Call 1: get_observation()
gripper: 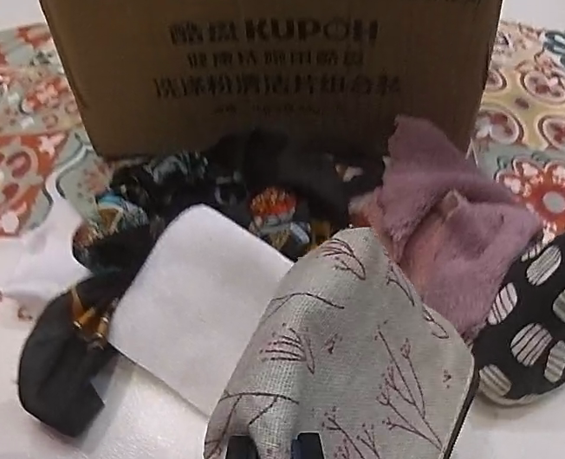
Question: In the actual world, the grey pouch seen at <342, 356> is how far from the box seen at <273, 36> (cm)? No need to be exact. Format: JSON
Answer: {"value_cm": 18}

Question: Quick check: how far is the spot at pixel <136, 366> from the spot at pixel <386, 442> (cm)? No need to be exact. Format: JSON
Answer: {"value_cm": 14}

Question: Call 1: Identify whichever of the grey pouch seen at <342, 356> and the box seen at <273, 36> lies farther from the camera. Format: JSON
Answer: {"value": "box"}

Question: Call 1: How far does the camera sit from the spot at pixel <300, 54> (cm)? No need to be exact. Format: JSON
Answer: {"value_cm": 27}

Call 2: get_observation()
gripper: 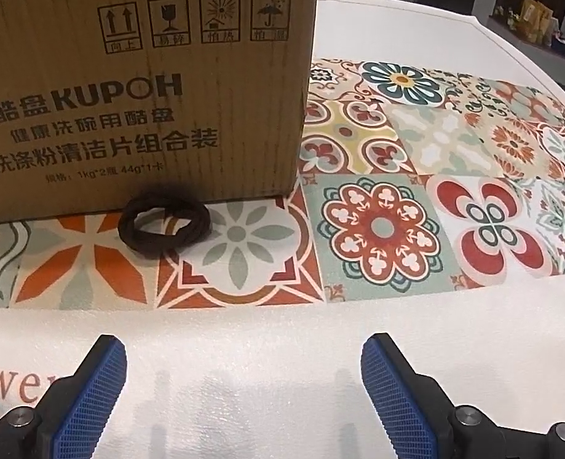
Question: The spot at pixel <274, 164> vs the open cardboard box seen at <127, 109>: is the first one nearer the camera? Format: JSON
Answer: {"value": false}

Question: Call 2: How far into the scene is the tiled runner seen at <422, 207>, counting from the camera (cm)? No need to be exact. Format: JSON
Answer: {"value_cm": 25}

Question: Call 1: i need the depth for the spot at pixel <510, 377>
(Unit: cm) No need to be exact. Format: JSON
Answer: {"value_cm": 20}

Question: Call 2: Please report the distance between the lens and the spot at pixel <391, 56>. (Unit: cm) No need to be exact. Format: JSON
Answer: {"value_cm": 42}

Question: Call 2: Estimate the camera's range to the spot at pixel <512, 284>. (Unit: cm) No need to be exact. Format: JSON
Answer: {"value_cm": 22}

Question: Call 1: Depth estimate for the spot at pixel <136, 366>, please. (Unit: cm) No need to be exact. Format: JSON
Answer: {"value_cm": 24}

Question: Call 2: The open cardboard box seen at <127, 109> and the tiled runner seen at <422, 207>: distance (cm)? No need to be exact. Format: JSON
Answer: {"value_cm": 20}

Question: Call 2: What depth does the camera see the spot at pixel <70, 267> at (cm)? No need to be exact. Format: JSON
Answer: {"value_cm": 20}

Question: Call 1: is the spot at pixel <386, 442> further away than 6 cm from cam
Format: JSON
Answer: {"value": true}

